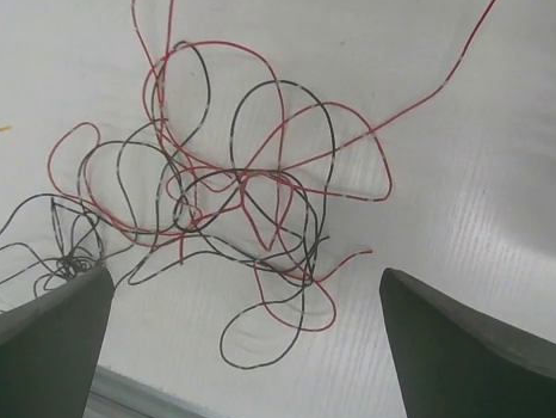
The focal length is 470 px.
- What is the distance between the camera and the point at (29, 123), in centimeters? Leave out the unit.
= 34.5
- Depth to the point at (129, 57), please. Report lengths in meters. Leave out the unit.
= 0.322
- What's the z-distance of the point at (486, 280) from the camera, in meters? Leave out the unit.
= 0.278
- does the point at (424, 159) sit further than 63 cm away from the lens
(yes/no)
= no
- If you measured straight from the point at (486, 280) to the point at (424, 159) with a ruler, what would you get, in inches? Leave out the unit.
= 3.1
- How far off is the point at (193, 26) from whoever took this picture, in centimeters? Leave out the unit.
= 31.0
